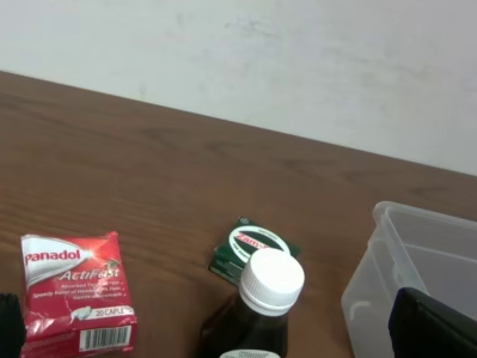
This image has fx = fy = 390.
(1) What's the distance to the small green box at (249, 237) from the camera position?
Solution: about 34.8 cm
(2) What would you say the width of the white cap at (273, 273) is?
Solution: about 2.9 cm
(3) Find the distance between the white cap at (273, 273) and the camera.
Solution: about 19.5 cm
